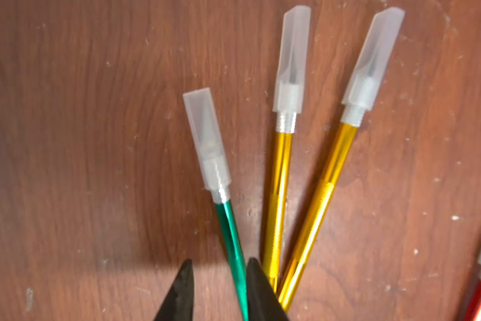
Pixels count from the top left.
The green carving knife at (230, 236) or the whitish protective cap at (204, 132) — which is the hand nearer to? -> the green carving knife
